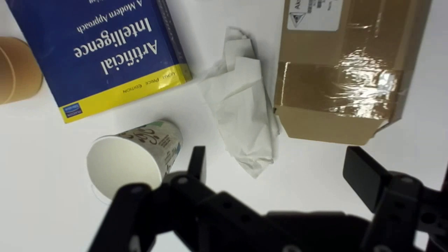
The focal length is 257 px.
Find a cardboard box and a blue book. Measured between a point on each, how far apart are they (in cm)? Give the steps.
Cardboard box: at (336, 83), depth ≈ 27.9 cm
Blue book: at (105, 53), depth ≈ 31.7 cm
Difference across the image ≈ 27.2 cm
Depth difference = 31.7 - 27.9 = 3.8 cm
Distance = sqrt(difference across the image^2 + depth difference^2) = sqrt(27.2^2 + 3.8^2) = 27.5 cm
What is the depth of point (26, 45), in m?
0.370
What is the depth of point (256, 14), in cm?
32.0
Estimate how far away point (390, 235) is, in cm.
7.5
